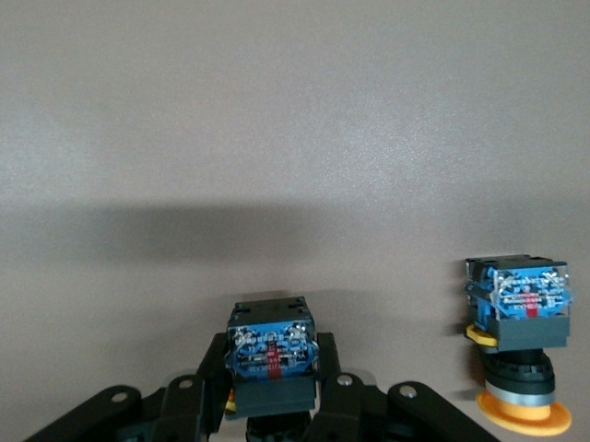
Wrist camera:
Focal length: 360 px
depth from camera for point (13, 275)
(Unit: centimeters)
about 17.9 cm
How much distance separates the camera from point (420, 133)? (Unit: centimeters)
about 17.5 cm
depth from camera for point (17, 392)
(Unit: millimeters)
about 184 mm
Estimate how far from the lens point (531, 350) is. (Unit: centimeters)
about 15.9 cm
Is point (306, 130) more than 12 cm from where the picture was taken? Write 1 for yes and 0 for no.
1
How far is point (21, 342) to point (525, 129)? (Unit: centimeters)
about 27.7 cm
